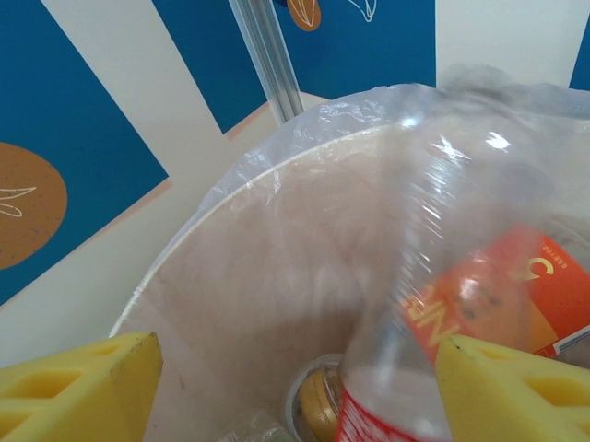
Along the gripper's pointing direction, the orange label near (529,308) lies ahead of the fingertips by 5.4 cm.
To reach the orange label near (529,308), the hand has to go right.
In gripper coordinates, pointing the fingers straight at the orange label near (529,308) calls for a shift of 10.0 cm right and 3.1 cm down.
